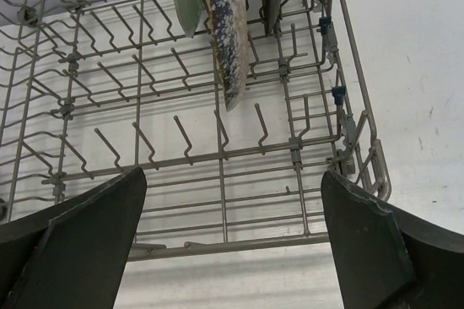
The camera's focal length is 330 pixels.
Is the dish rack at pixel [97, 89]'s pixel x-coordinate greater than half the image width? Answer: No
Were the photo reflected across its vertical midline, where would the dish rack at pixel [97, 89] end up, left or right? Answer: Right
